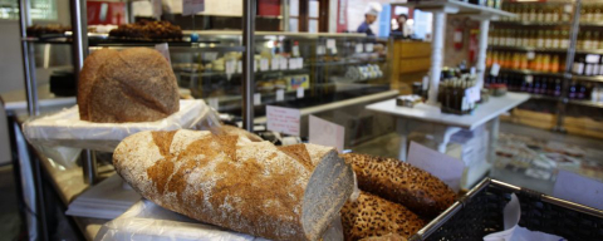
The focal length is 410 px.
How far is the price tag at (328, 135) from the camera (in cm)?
117.1
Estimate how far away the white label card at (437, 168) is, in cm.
107.5
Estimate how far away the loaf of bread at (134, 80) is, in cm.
106.9
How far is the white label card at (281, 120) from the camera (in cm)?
140.4
